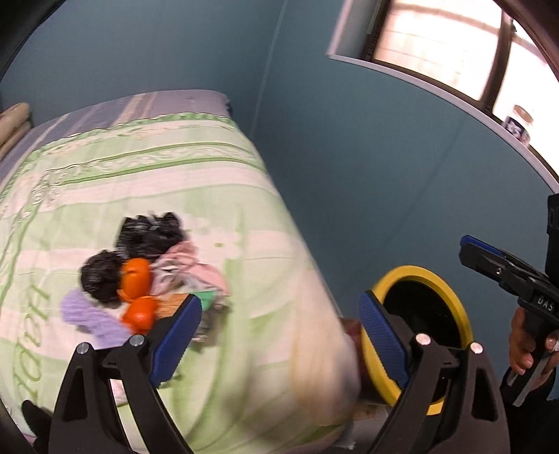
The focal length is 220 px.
Question: What's the range from the camera to point (111, 332)?
Answer: Approximately 151mm

Question: Which has the larger distance to the camera, point (194, 349) or point (337, 178)?
Answer: Point (337, 178)

Question: From where the camera sits, does point (245, 91) lie nearer than point (232, 287)? (yes/no)
Answer: No

Question: Of point (322, 93) and point (190, 201), which sits deeper in the scene?
Answer: Point (322, 93)

Question: How long would a straight line from point (322, 93) to point (194, 349) be?
Answer: Approximately 985mm

